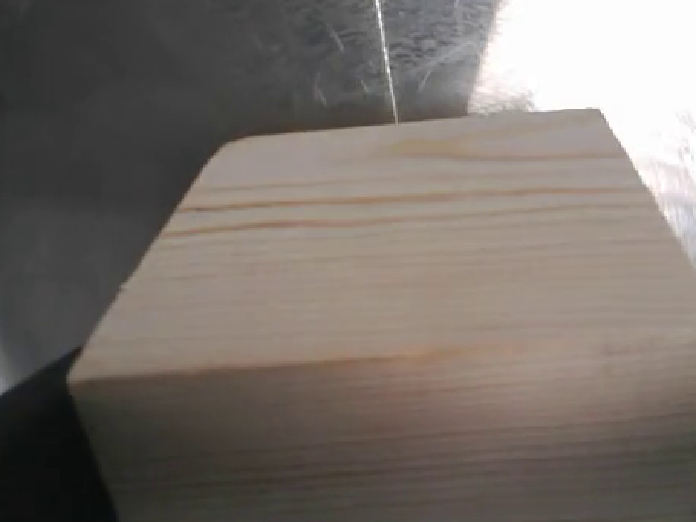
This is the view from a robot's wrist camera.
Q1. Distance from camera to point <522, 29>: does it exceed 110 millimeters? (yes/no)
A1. Yes

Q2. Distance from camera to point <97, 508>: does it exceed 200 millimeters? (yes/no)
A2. No

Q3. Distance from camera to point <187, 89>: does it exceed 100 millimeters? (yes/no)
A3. Yes

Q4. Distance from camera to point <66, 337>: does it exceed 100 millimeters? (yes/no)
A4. Yes

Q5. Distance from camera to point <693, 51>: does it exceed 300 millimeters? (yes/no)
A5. No

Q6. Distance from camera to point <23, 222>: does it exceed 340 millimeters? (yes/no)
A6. No

